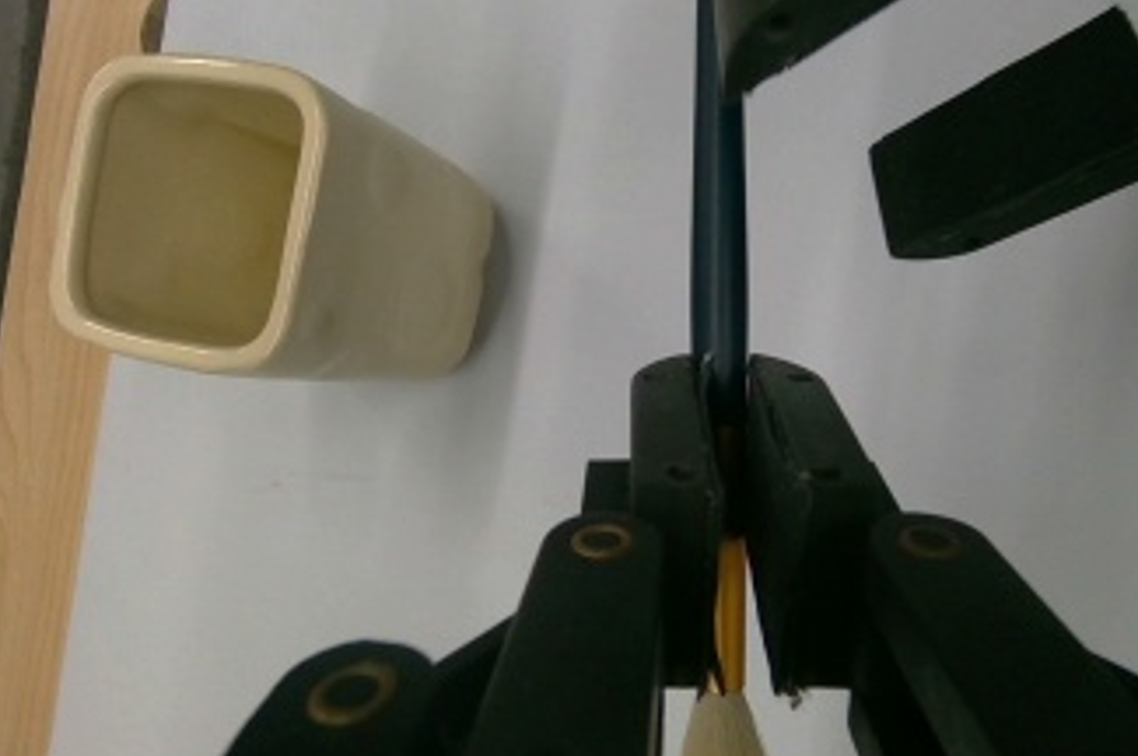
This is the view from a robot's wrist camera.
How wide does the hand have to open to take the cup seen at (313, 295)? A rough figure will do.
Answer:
8 centimeters, roughly.
